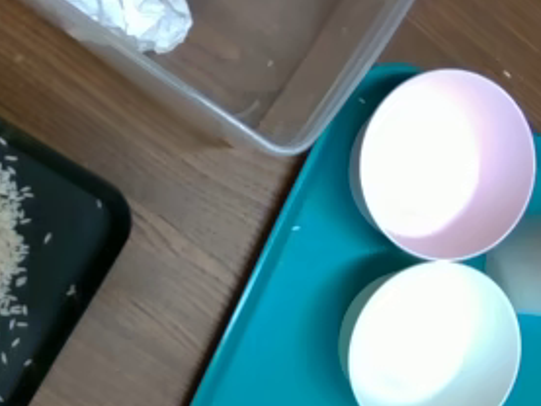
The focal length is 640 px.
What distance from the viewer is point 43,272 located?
389 mm

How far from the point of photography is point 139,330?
1.341ft

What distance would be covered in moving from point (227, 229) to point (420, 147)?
143mm

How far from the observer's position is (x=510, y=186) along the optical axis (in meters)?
0.442

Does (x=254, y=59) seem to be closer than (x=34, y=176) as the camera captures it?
No

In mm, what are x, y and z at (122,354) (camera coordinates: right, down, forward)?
(-98, 100, 405)

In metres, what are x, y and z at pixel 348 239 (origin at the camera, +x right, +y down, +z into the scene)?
(0.053, 0.026, 0.451)

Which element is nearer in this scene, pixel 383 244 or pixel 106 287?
pixel 106 287

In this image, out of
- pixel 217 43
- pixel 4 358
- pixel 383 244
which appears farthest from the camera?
pixel 383 244

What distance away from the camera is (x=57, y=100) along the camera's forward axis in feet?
1.295

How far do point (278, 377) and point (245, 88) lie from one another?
7.79 inches

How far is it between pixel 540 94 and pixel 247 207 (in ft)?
0.770

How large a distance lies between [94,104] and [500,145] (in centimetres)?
26.7

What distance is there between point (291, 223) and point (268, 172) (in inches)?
1.49

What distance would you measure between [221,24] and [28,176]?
0.160 metres

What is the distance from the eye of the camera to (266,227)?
1.426ft

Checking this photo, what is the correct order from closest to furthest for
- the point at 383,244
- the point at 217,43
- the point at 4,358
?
the point at 4,358 → the point at 217,43 → the point at 383,244

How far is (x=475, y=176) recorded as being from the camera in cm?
45.6

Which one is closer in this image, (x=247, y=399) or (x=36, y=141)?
(x=36, y=141)

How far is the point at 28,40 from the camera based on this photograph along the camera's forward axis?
39.0 cm

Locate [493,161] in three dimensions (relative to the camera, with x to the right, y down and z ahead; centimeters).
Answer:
(14.6, -2.7, 44.9)

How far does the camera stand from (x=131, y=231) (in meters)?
0.408

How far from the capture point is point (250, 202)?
432mm
